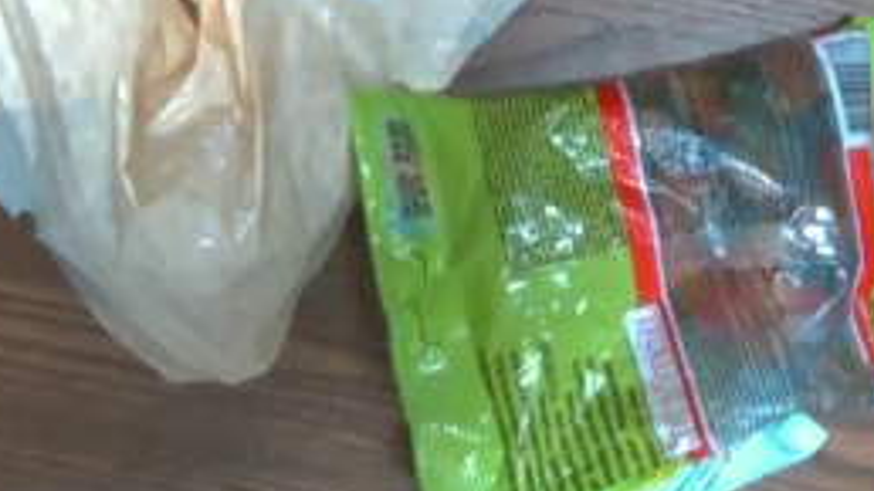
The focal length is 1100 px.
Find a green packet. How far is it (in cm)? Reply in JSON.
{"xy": [655, 292], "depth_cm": 34.1}
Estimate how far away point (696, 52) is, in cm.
37.4
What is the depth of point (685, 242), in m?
0.345
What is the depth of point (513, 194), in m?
0.340
